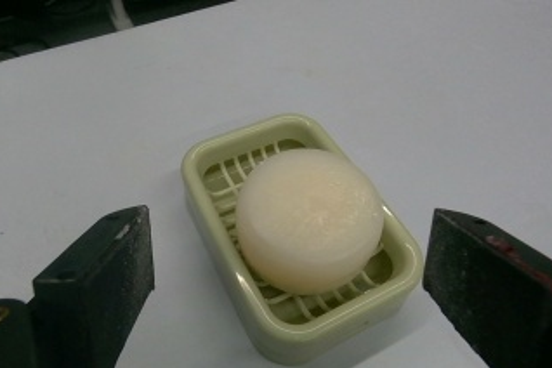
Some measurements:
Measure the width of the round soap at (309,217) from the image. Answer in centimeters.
roughly 6.5 cm
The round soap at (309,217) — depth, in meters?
roughly 0.159 m
